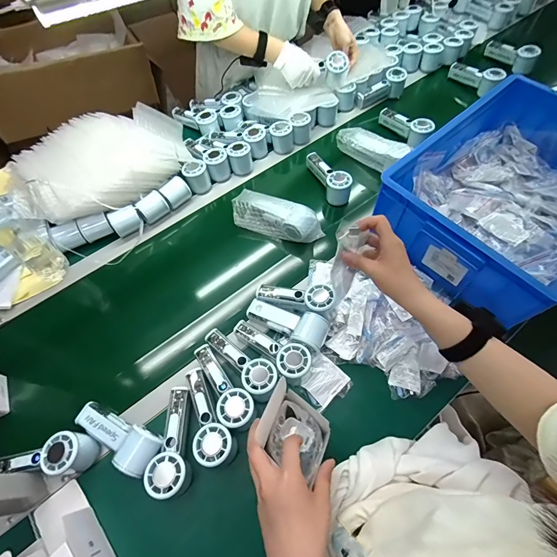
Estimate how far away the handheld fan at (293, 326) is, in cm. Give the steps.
Opposite edges: (250, 304), (326, 337)
Physical span ≈ 15.3 cm
Span in the image = √((326 - 250)² + (337 - 304)²) = 83 px
Focal length ≈ 330 px
Depth = focal length × physical span / span in the image = 330 × 15.3 / 83 = 60.8 cm
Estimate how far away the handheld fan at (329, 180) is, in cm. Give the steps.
Opposite edges: (313, 152), (344, 205)
Physical span ≈ 15.1 cm
Span in the image = √((344 - 313)² + (205 - 152)²) = 61 px
Depth = focal length × physical span / span in the image = 330 × 15.1 / 61 = 81.7 cm
